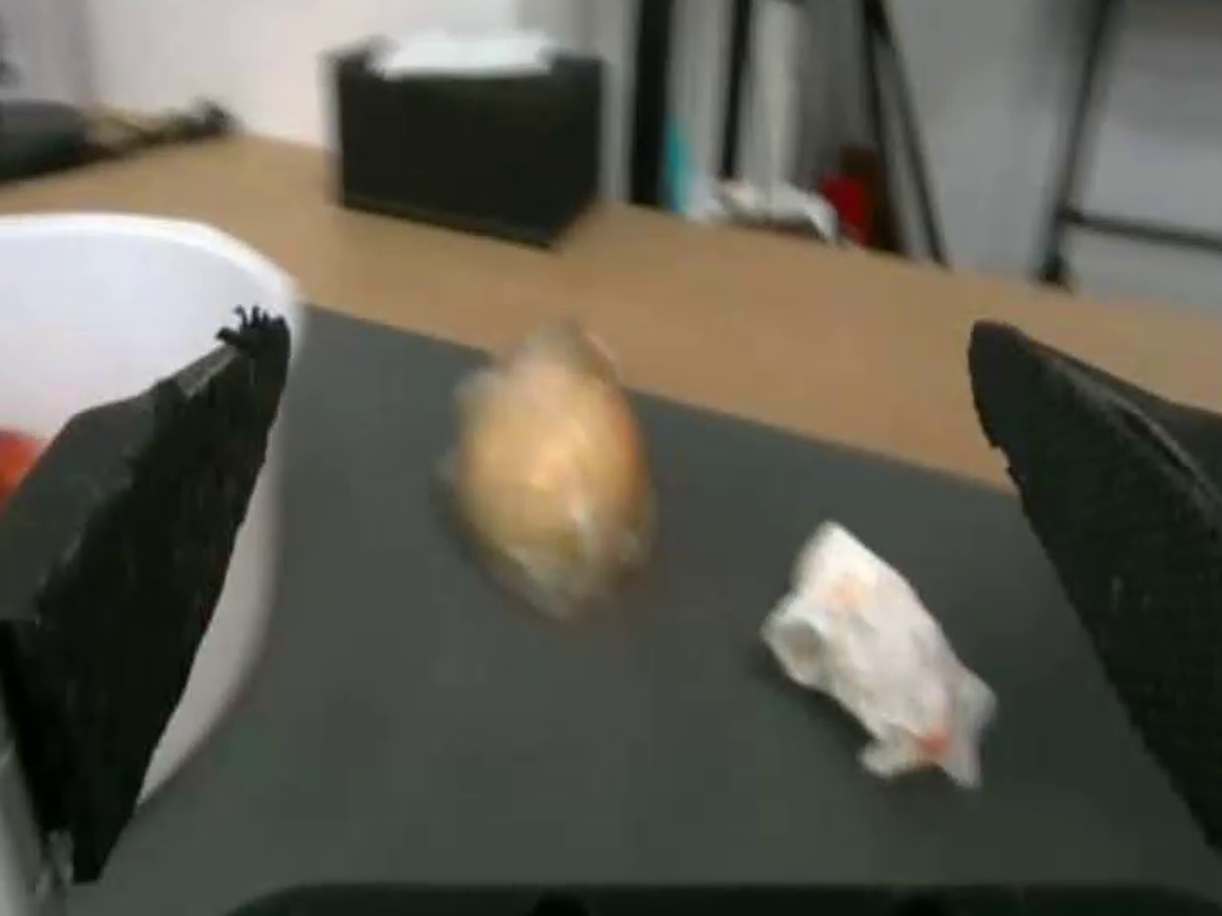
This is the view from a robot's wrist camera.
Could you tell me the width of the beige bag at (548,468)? I'd estimate 83 mm.
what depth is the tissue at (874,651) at It's 281 mm away.
